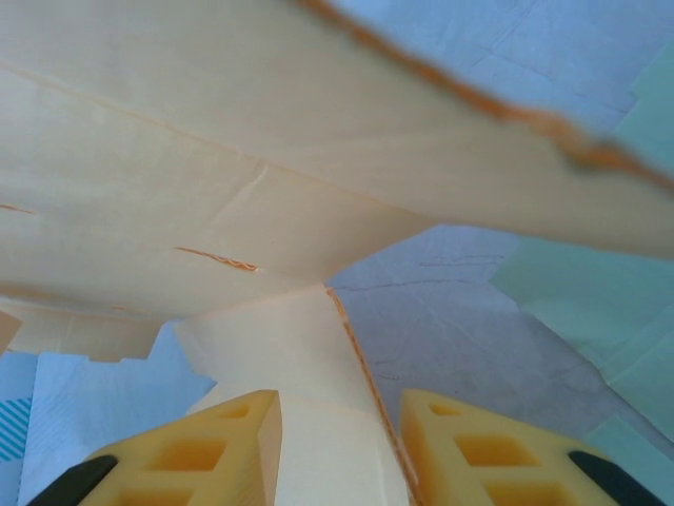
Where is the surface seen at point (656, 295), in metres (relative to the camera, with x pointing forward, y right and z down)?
(0.108, 0.086, 0.011)

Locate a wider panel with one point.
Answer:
(212, 158)

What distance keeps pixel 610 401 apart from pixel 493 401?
0.109 feet

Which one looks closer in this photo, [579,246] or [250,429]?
[250,429]

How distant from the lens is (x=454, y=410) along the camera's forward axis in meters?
0.077

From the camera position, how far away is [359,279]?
0.591 feet

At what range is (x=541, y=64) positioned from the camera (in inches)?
5.36

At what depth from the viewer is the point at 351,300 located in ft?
0.597

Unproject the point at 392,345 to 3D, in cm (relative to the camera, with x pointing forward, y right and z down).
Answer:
(16.5, 2.4, 3.6)

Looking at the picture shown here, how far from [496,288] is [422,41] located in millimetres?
106

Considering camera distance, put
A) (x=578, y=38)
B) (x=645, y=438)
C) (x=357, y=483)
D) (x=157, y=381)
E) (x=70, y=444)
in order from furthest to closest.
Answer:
(x=70, y=444) > (x=157, y=381) > (x=357, y=483) > (x=578, y=38) > (x=645, y=438)

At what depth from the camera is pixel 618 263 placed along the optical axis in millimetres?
115

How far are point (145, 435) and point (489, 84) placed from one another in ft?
0.491

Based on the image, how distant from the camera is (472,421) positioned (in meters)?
0.073

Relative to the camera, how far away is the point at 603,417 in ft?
0.371

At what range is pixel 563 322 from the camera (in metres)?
0.123

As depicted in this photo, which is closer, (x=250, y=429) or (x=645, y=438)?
(x=250, y=429)

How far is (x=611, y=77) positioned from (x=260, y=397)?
13.2 centimetres
